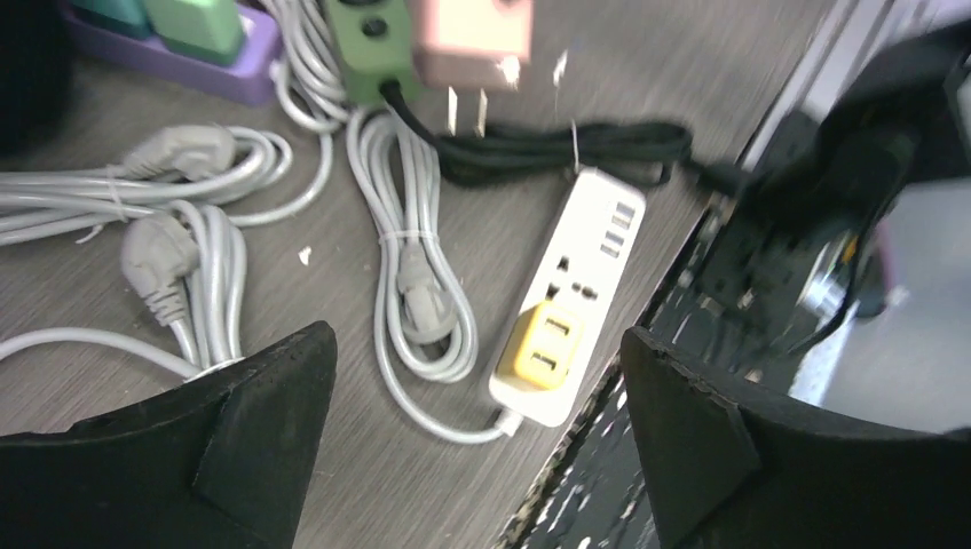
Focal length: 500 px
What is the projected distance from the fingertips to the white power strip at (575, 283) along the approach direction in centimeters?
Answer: 10.4 centimeters.
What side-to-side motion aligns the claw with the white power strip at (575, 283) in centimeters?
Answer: Something like 5.6 centimeters right.
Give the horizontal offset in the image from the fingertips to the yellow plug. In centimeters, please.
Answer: Approximately 3.0 centimeters right.
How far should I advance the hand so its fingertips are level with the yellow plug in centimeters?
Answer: Something like 4.5 centimeters.
